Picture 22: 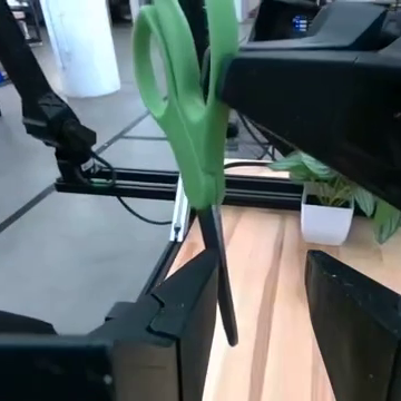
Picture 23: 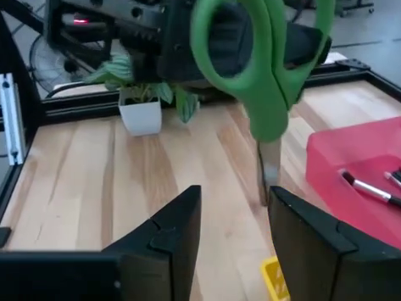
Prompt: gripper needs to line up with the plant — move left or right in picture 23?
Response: left

